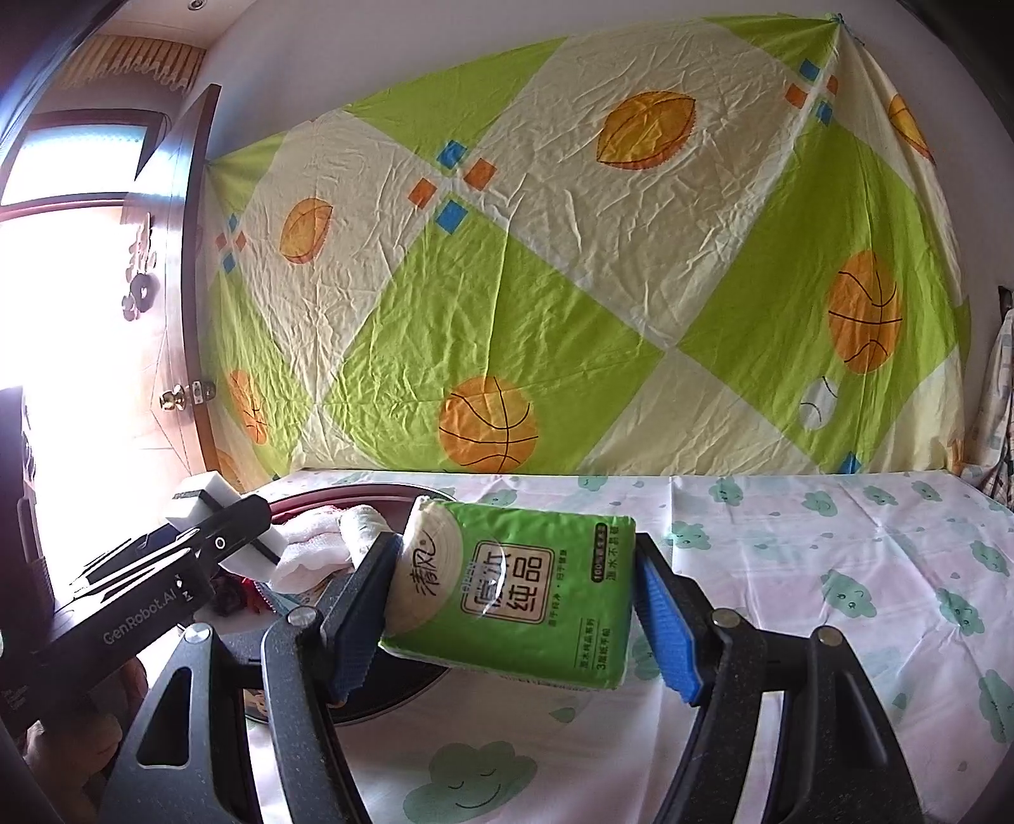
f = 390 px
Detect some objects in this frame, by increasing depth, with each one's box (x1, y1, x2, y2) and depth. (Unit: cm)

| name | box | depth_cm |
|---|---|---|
| dark round tray | [245, 483, 449, 724] | 18.0 |
| white cloth | [267, 505, 352, 594] | 24.5 |
| white cloth | [340, 505, 391, 567] | 24.8 |
| green patterned sheet | [203, 16, 969, 488] | 36.9 |

